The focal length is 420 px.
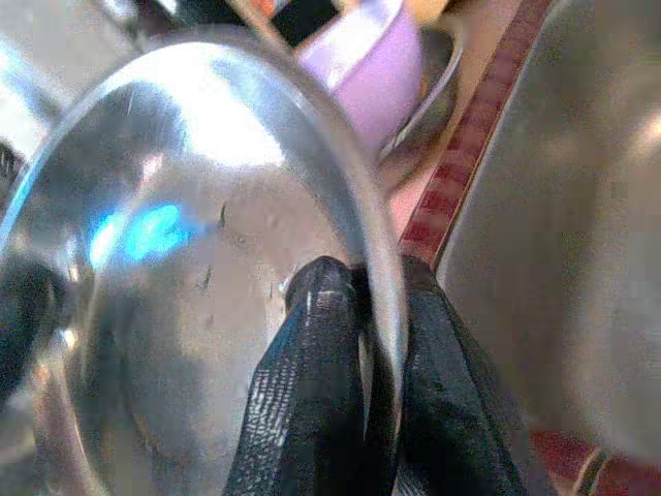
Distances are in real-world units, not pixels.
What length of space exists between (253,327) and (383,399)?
70 mm

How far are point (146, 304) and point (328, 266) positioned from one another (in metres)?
0.104

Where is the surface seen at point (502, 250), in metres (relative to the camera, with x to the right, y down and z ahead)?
(0.087, 0.003, 0.212)

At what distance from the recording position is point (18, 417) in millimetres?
143

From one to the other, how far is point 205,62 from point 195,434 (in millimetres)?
112

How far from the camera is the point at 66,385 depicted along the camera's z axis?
153 millimetres

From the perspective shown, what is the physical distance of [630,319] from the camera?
0.244 meters

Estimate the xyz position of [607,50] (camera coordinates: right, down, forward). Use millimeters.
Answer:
(177, -124, 266)

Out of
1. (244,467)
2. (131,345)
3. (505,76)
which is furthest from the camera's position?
(505,76)

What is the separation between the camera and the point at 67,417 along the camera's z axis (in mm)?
149

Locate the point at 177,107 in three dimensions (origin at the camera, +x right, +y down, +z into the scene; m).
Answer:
(-0.050, -0.044, 0.136)

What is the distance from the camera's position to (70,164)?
0.150 metres

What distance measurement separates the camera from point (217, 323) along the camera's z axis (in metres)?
0.137

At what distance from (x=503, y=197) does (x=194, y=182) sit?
6.10 inches

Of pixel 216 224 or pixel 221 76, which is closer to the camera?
pixel 221 76

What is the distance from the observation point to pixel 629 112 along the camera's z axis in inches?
11.24

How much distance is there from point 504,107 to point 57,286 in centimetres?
22.9

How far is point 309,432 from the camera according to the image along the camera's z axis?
0.055 m

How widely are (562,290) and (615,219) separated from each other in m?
0.080

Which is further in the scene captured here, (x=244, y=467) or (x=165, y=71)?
(x=165, y=71)

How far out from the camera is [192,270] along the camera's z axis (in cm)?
14.8

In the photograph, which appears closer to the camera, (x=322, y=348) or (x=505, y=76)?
(x=322, y=348)

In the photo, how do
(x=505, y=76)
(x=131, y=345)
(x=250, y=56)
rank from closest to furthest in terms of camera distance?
(x=250, y=56), (x=131, y=345), (x=505, y=76)
